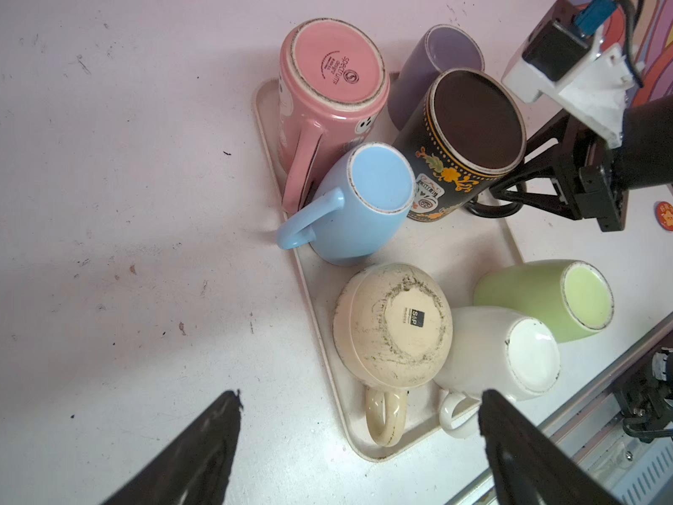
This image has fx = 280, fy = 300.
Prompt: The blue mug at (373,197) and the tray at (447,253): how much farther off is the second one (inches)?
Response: I'd say 4.9 inches.

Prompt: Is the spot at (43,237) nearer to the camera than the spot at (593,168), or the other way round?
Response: The spot at (593,168) is in front.

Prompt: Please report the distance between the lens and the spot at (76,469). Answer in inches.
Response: 8.8 inches, roughly.

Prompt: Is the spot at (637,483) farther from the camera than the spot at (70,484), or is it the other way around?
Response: It would be the spot at (637,483).

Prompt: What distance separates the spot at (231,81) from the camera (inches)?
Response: About 12.7 inches from the camera.

